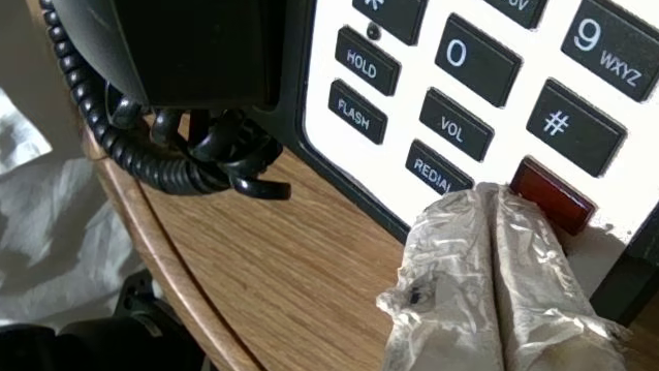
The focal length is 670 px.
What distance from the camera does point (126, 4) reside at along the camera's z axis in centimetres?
13.0

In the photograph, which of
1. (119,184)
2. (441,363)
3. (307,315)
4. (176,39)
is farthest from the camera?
(119,184)

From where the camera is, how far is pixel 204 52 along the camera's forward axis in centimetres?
14.2

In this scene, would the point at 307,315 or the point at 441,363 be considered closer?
the point at 441,363

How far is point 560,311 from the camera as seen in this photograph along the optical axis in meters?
0.090

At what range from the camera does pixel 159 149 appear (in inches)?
9.47

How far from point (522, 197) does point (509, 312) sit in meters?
0.028

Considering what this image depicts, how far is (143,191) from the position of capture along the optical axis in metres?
0.287

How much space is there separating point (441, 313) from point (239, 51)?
3.08 inches

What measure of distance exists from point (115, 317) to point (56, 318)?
18.0 cm

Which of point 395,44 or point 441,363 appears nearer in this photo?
point 441,363

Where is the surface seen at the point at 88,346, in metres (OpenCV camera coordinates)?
(-0.186, 0.127, 0.537)

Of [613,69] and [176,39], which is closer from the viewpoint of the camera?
[613,69]

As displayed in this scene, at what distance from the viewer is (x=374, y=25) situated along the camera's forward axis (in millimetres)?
123

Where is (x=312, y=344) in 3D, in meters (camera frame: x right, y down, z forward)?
(-0.006, 0.056, 0.233)

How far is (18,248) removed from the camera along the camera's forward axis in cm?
67.8

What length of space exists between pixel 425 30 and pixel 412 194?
3.3cm

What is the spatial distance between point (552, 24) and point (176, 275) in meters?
0.215

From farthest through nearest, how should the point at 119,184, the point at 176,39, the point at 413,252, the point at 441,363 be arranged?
1. the point at 119,184
2. the point at 176,39
3. the point at 413,252
4. the point at 441,363

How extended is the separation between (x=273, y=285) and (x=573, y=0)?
0.165 m

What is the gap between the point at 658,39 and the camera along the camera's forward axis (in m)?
0.088

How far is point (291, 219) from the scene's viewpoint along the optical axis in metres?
0.217

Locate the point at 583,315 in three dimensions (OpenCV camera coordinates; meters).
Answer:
(0.036, 0.018, 0.089)
